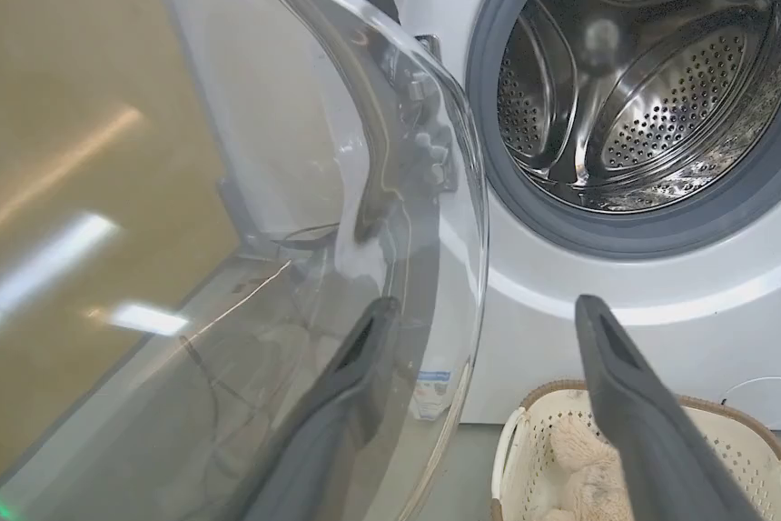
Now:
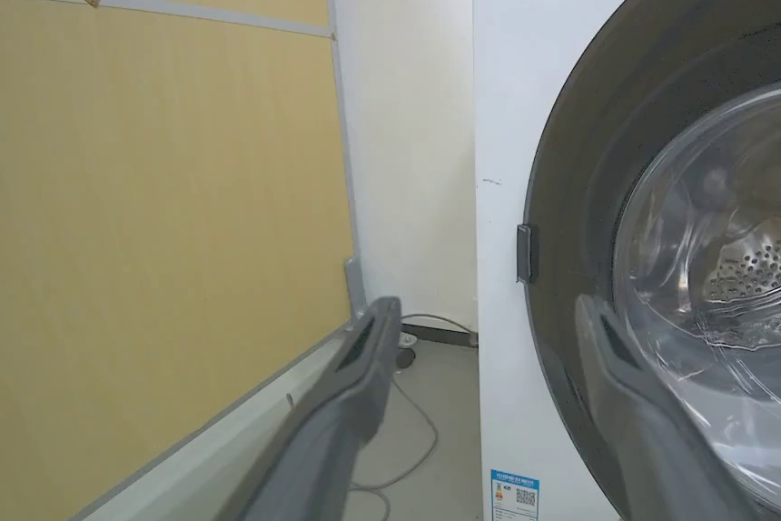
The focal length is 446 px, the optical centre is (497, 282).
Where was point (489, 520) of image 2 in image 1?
[418, 415]
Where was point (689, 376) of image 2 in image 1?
[581, 250]
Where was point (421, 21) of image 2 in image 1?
out of view
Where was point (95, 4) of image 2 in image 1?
out of view
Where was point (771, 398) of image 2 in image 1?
[658, 260]
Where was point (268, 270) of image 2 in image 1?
[121, 204]
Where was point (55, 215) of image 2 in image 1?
out of view
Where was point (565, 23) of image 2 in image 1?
out of view
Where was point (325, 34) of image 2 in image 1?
out of view
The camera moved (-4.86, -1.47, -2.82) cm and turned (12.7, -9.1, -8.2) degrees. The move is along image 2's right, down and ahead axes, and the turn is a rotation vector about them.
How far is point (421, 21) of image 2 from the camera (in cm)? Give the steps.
Match in image 1: out of view, so can't triangulate
Estimated depth: about 90.7 cm
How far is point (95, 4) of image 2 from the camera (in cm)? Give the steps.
Match in image 1: out of view, so can't triangulate
Estimated depth: about 53.6 cm
